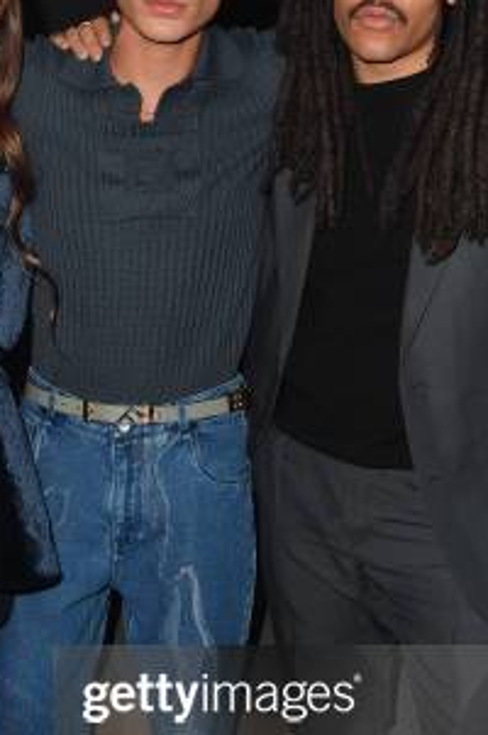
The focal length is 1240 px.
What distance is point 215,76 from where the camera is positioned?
1.78 meters

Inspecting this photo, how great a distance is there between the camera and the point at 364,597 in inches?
70.2

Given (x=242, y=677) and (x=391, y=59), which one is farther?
(x=242, y=677)

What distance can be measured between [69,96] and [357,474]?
25.8 inches

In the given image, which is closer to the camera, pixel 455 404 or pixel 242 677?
pixel 455 404

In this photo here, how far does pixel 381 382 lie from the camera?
66.6 inches

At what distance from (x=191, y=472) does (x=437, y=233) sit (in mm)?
474

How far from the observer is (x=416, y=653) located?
1.71 meters

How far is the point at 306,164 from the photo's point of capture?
5.64 ft

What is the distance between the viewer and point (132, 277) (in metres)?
1.73

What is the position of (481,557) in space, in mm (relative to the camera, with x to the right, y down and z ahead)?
(314, 252, 1651)

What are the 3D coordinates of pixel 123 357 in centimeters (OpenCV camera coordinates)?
(-17, -1, 174)

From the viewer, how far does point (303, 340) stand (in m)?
1.74

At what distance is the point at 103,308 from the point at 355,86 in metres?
0.45

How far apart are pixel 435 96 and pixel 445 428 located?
1.40ft

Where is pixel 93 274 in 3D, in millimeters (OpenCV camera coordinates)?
(-209, -128, 1735)

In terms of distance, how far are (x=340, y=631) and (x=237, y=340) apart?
450mm

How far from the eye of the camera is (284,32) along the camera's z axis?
1.79m

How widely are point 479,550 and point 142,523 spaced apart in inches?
18.5

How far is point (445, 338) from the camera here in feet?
5.31
